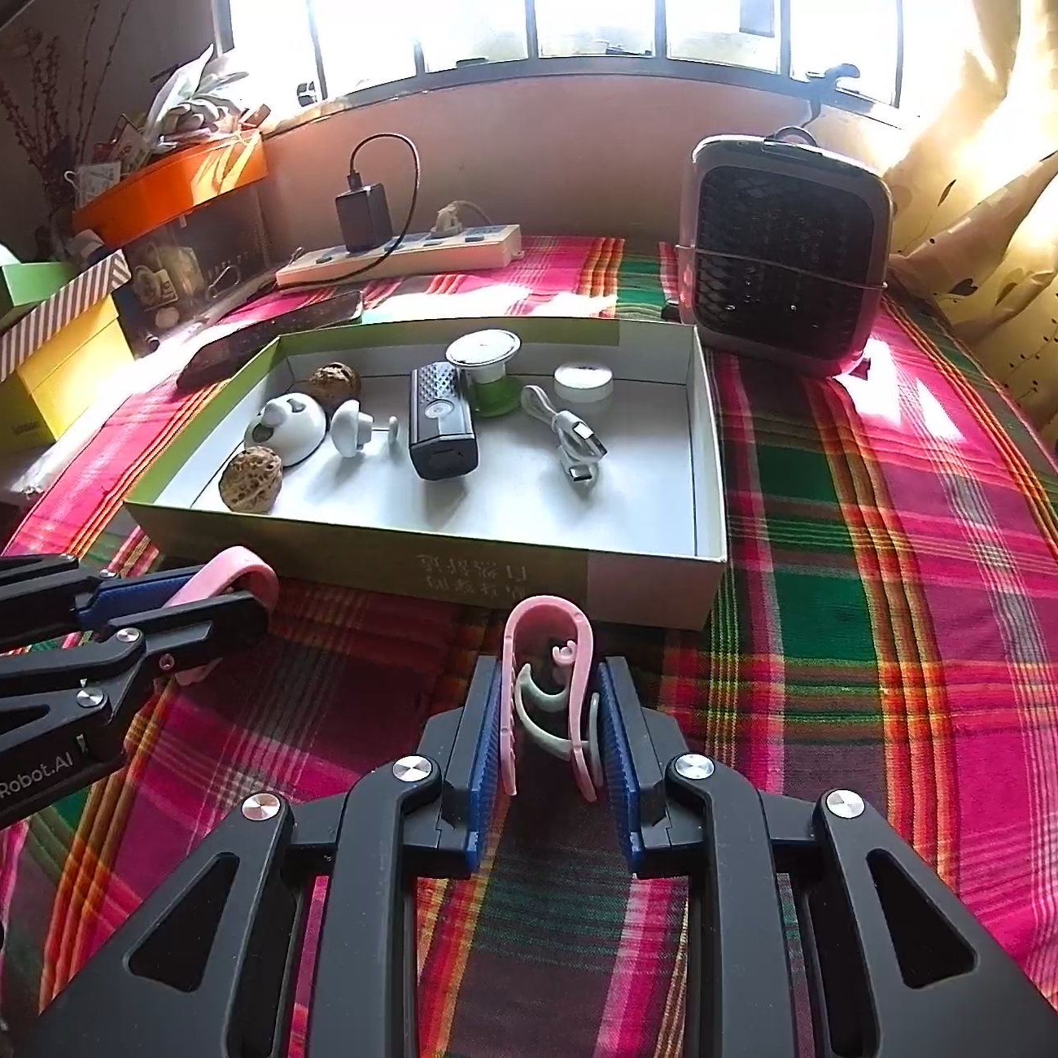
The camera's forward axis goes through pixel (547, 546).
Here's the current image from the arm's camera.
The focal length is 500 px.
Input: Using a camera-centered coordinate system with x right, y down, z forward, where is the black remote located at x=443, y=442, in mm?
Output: (-39, -40, 188)
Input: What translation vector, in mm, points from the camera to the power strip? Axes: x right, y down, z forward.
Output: (-57, -260, 378)
